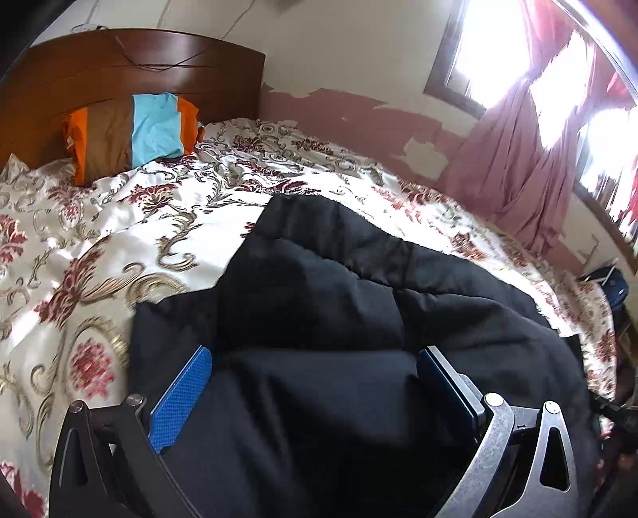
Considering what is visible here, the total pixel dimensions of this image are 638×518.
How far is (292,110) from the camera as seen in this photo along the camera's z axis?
1127 mm

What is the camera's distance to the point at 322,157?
0.84 metres

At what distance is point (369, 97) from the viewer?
0.95 m

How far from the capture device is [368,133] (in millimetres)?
1046

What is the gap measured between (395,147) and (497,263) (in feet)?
2.44

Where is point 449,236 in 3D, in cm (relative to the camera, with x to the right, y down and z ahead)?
(41.0, -12.5, 66.8)

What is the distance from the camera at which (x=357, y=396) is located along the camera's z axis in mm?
94

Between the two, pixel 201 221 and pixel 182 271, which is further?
pixel 201 221

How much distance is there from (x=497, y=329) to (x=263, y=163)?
0.83 meters

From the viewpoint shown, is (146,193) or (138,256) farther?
(146,193)

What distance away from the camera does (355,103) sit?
3.249 ft

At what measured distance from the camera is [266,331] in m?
0.12

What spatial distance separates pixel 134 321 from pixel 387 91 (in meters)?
1.29

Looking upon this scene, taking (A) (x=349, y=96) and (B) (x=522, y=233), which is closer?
(B) (x=522, y=233)

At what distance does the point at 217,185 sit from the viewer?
0.52 m

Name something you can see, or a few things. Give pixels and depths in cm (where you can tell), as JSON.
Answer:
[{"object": "black padded jacket", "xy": [359, 319], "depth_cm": 12.1}, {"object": "pillow", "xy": [132, 136], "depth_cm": 46.8}, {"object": "wooden headboard", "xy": [120, 76]}, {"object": "bed", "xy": [120, 239], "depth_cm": 19.5}, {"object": "floral bedspread", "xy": [191, 223], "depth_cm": 24.6}, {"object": "bright window", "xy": [491, 48]}]

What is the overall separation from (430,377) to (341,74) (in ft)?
4.49

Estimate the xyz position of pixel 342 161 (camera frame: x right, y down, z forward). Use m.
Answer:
(0.101, -0.431, 0.841)
